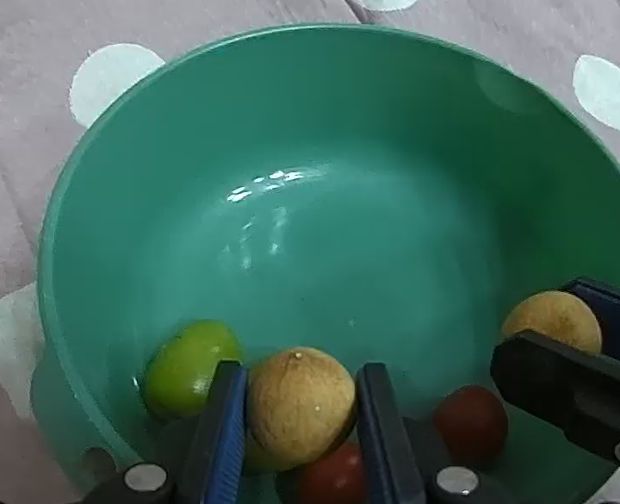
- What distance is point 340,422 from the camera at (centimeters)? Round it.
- 10 centimetres
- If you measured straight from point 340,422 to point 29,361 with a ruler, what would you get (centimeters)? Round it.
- 12 centimetres
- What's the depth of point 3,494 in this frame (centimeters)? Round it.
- 16 centimetres
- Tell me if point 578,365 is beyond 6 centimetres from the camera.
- yes
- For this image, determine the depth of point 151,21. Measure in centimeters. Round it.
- 31 centimetres
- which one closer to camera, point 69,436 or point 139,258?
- point 69,436
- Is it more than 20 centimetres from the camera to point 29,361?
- no
